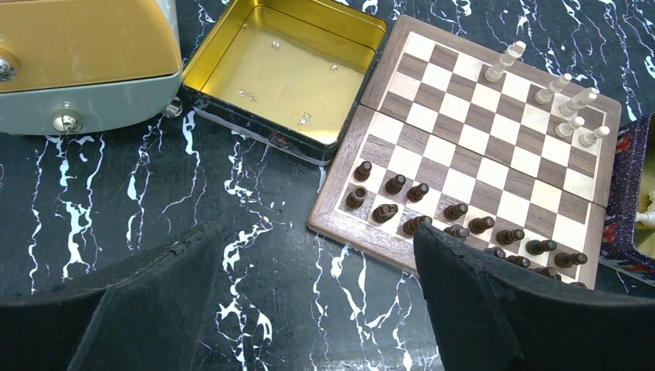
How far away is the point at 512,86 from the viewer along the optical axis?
390mm

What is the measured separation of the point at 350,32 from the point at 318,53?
46 mm

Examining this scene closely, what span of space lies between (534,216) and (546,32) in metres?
0.28

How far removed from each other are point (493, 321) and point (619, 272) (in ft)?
1.32

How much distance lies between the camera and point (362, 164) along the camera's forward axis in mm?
319

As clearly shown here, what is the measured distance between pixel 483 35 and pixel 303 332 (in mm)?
431

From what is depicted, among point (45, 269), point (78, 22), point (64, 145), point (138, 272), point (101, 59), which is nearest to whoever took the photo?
point (138, 272)

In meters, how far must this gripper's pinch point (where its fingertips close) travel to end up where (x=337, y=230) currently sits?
0.18

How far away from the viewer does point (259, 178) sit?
0.36 metres

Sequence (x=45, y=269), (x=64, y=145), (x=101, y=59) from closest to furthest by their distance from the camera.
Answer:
1. (x=101, y=59)
2. (x=45, y=269)
3. (x=64, y=145)

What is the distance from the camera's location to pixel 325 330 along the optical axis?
0.32 m

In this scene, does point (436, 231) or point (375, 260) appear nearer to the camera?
point (436, 231)

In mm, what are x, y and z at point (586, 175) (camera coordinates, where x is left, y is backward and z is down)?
(-292, -363, -15)

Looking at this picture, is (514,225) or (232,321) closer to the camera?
(232,321)

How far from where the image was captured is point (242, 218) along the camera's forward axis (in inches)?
13.54

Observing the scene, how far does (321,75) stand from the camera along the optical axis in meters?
0.40

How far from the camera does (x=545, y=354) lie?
6.3 centimetres

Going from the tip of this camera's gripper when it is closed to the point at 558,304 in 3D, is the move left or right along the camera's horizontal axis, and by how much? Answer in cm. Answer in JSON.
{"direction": "right", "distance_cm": 4.5}

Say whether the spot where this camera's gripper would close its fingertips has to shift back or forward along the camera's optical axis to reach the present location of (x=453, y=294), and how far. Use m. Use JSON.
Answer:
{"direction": "back", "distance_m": 0.044}

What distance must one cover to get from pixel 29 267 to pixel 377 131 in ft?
1.20

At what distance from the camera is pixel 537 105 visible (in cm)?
38.5

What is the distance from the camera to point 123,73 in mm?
263

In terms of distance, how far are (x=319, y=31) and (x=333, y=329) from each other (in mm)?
345

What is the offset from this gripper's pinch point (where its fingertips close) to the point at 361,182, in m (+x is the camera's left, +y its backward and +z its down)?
(-0.043, -0.190, -0.025)

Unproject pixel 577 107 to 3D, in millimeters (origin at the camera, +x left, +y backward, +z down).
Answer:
(-285, -367, -90)

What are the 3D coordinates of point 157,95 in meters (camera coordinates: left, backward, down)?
(0.148, -0.300, -0.084)

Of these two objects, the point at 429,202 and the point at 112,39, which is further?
the point at 429,202
